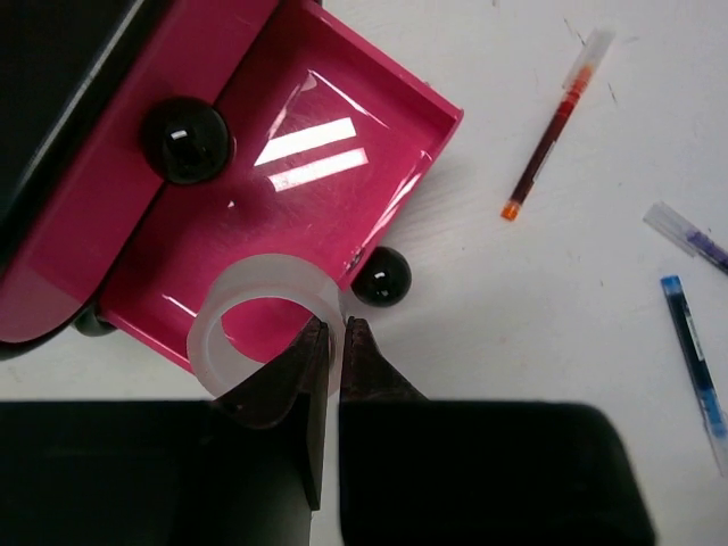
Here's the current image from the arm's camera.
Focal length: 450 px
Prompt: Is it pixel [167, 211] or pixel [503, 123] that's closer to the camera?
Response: pixel [167, 211]

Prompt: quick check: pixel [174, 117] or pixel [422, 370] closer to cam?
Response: pixel [174, 117]

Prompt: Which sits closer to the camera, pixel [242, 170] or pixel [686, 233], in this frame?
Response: pixel [242, 170]

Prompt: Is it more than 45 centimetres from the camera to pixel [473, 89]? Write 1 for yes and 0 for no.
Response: 0

